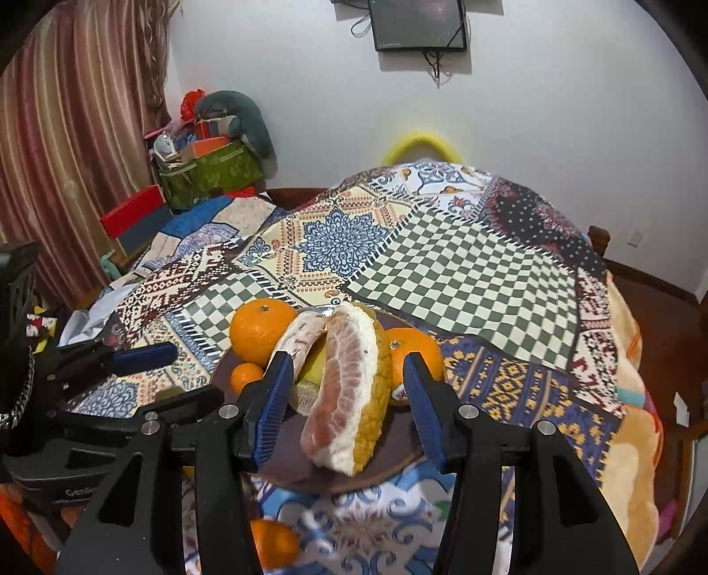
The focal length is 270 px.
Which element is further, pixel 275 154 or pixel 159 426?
pixel 275 154

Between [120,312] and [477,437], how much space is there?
463 millimetres

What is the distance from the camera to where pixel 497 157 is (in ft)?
3.261

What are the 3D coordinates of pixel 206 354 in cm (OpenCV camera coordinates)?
(-13.8, 6.1, 24.2)

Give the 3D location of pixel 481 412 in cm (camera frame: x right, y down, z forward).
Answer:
(4.5, 3.9, 7.6)

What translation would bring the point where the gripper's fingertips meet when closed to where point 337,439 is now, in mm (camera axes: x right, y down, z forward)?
(-6, 50, 16)

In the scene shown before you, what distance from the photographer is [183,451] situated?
59 millimetres

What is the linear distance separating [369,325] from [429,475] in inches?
4.34

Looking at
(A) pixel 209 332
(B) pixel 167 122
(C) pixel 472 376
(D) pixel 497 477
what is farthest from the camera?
(B) pixel 167 122

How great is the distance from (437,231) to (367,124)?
107.3cm

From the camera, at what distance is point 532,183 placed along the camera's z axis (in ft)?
3.236

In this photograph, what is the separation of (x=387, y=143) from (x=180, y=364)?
1.297 meters

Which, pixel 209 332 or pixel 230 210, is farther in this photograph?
pixel 230 210

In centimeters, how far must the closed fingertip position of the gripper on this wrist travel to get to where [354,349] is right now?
4.2

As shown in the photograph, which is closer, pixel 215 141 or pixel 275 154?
pixel 215 141

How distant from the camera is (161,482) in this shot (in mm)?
45

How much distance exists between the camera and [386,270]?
33.6 centimetres

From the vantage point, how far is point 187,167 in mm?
1206

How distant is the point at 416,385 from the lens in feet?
0.324

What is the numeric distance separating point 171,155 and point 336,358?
179.2 centimetres

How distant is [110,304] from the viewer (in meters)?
0.561

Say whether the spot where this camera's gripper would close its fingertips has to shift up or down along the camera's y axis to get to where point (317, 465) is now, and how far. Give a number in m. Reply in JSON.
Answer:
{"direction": "down", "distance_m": 0.074}

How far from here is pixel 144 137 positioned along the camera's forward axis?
1202 millimetres

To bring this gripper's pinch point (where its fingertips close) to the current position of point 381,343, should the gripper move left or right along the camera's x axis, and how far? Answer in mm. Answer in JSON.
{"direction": "right", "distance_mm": 21}

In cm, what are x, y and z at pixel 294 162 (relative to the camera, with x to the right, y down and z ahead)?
(-30.3, -76.6, 145.8)

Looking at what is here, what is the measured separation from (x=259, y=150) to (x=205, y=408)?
1602 mm

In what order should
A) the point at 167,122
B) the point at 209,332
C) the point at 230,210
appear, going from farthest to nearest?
the point at 167,122 → the point at 230,210 → the point at 209,332
